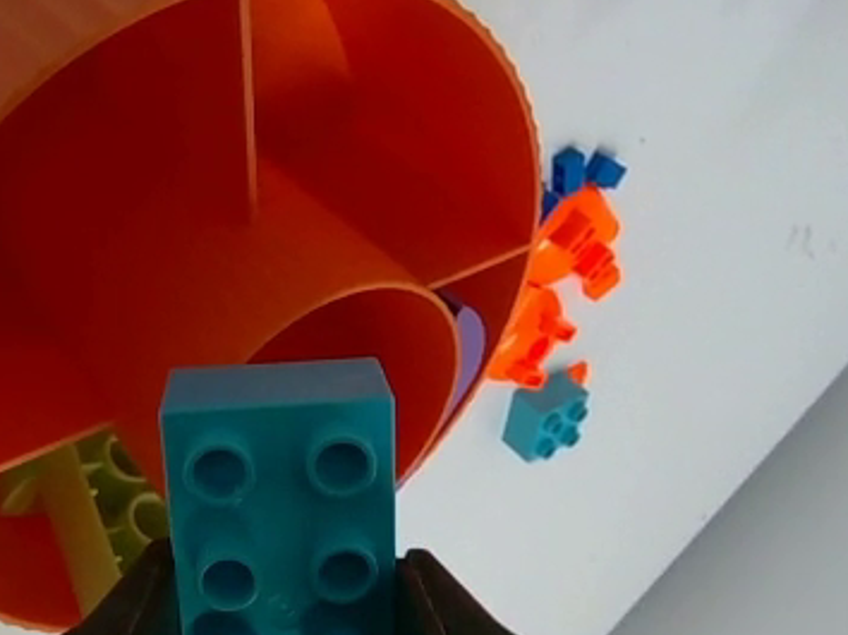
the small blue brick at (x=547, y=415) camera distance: 435 mm.
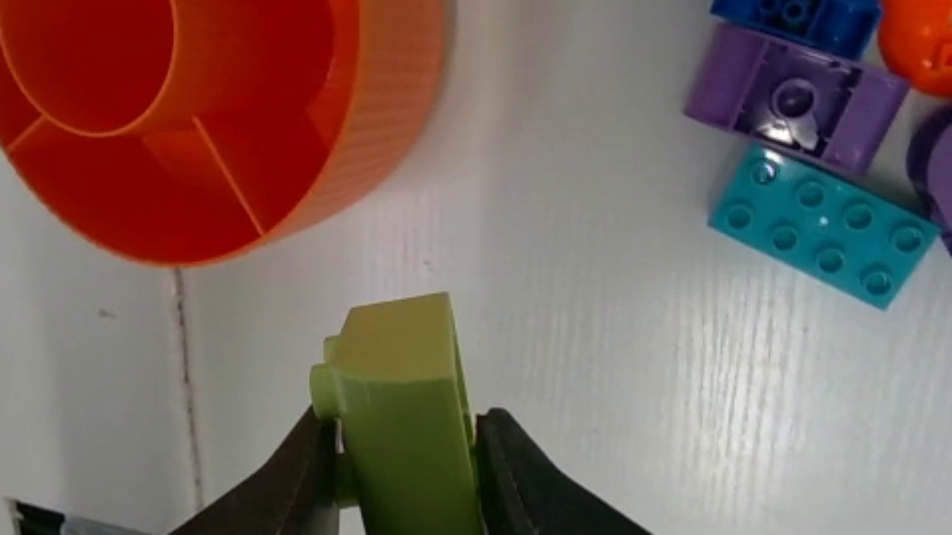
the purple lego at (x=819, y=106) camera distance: 247 mm.
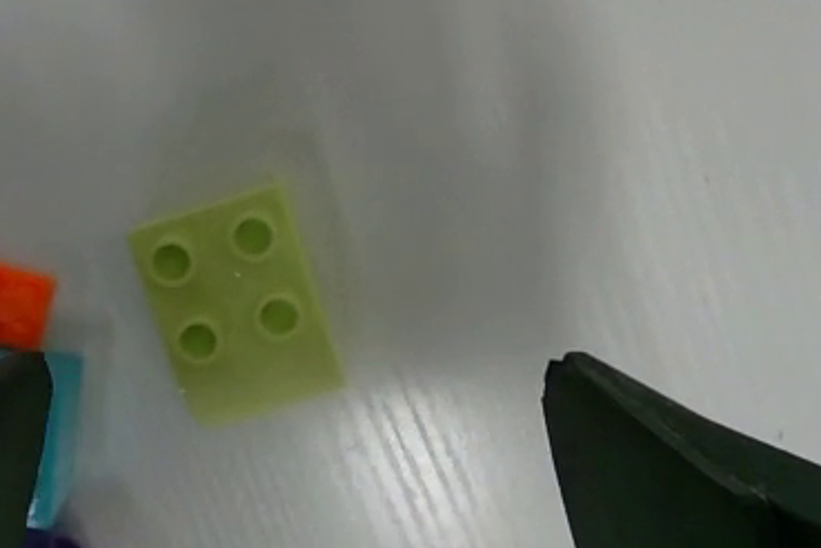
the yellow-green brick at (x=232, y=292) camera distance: 167 mm.
